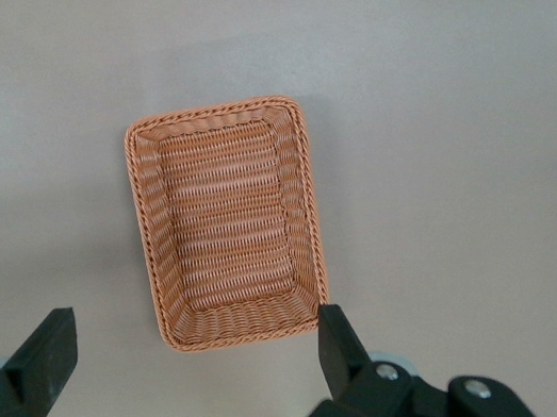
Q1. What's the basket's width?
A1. 0.240 meters

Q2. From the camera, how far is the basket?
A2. 0.620 meters

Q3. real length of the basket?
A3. 0.338 meters

